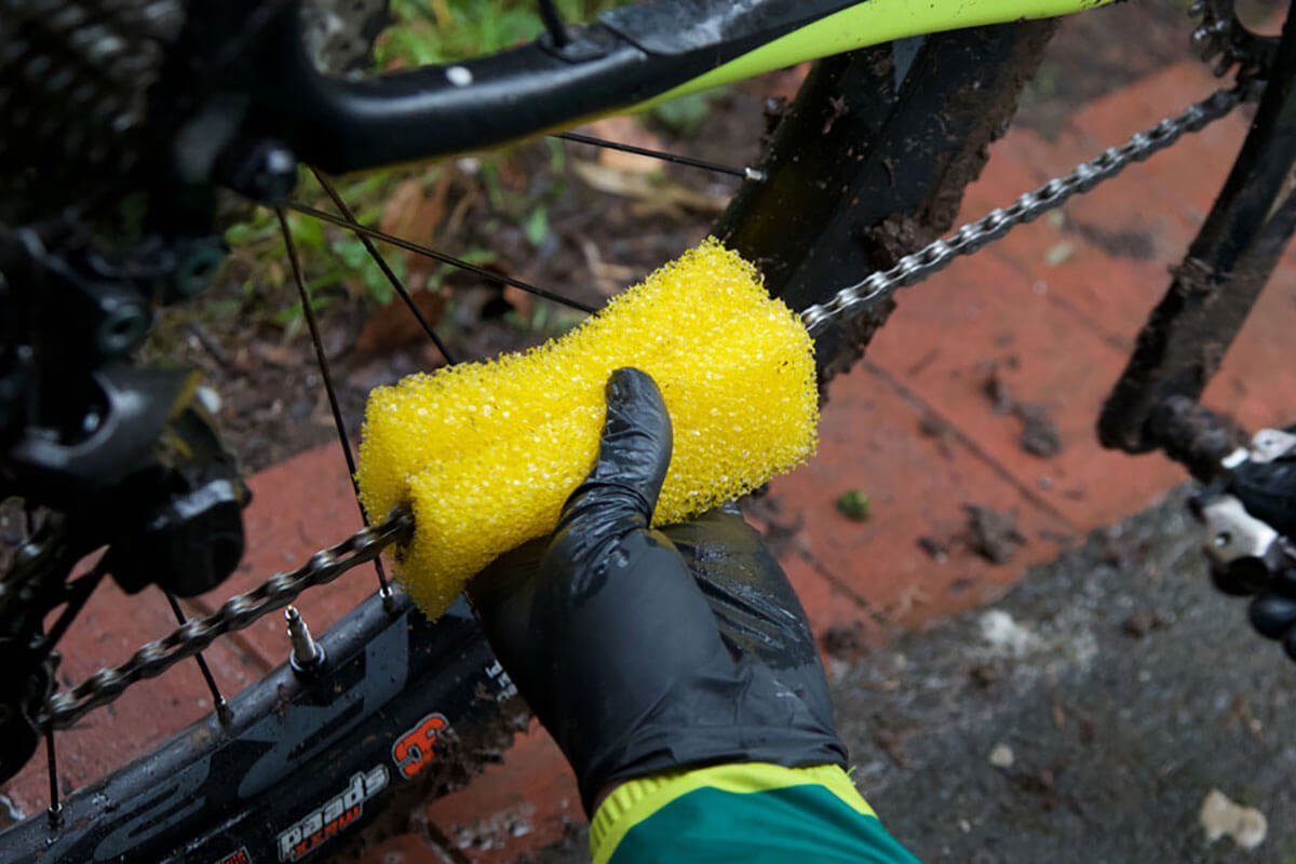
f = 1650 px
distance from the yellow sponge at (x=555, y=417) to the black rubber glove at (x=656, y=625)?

8.3 cm.

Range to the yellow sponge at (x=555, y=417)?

57.7 cm.

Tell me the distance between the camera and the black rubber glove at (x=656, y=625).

55.0 cm.

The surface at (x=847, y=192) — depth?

64.7 cm.

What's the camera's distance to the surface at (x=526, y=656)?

57.0 cm.

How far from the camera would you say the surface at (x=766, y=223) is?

66.2 cm.

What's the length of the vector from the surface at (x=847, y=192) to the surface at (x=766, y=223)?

3.6 cm.

